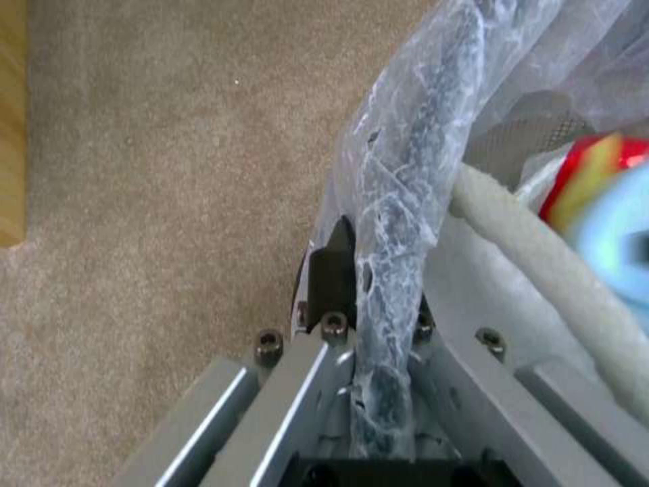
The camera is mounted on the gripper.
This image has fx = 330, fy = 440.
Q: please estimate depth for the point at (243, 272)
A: roughly 14.5 in
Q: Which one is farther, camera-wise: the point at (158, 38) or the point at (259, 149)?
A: the point at (158, 38)
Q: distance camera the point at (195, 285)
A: roughly 14.5 in
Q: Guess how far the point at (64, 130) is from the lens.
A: roughly 17.2 in
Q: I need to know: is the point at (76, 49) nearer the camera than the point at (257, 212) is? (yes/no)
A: no
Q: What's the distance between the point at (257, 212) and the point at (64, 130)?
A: roughly 11.4 in
